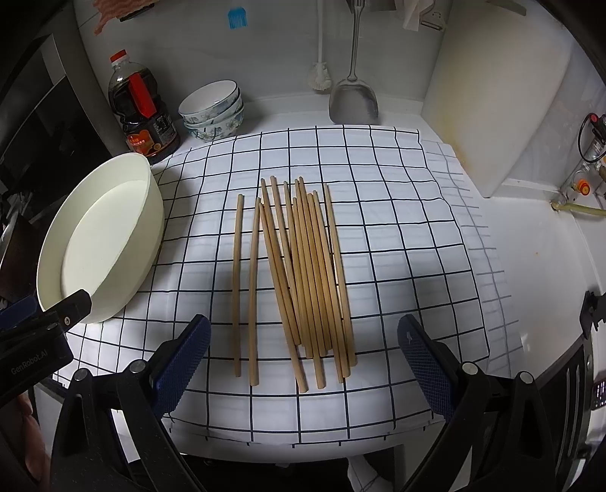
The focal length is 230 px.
ok so the white checked cloth at (398,246) and the brush at (320,76), which one is further away from the camera in this shot
the brush
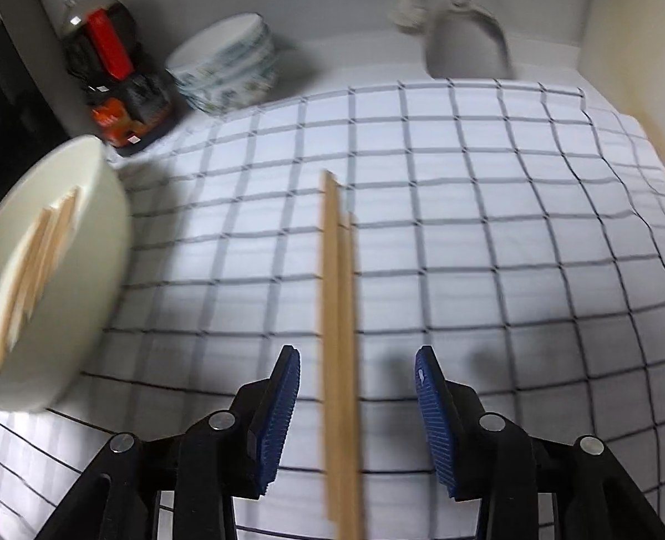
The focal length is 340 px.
ok so point (561,63) and the checked cloth at (521,233), which one is further away from the camera in this shot
point (561,63)
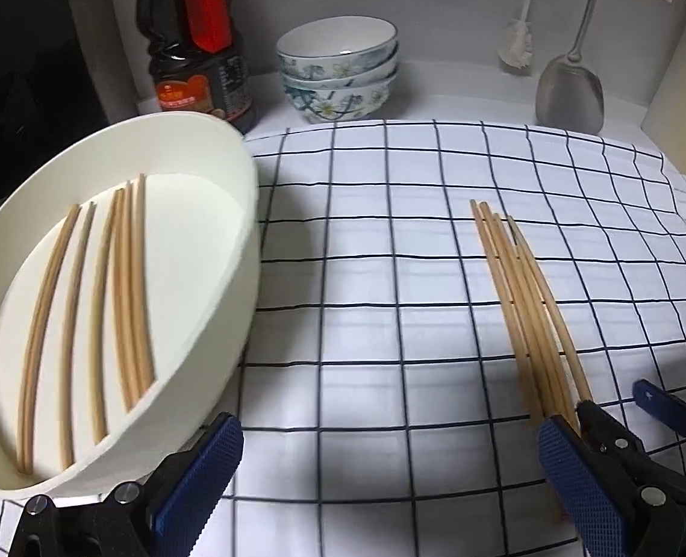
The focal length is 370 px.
ok so the cream bowl at (247,248) and the metal spatula at (569,85), which one is further away from the camera in this shot
the metal spatula
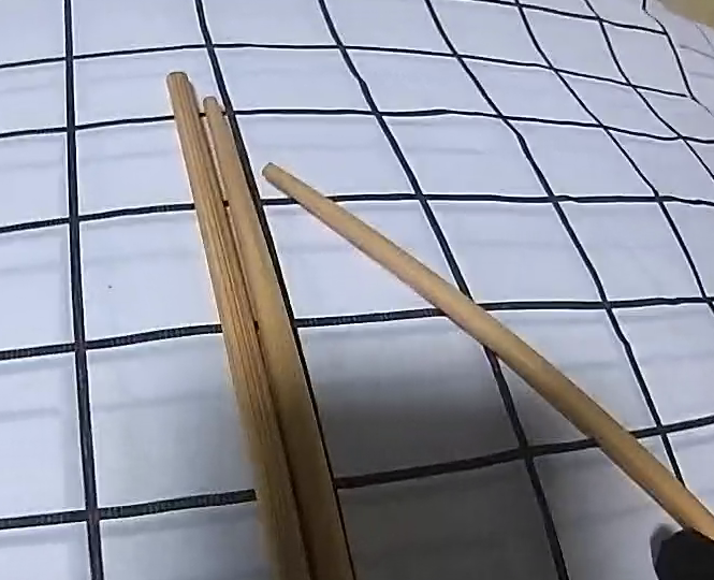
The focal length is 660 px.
ok so point (51,134) and point (698,183), which one is further away from the camera in this shot
point (698,183)
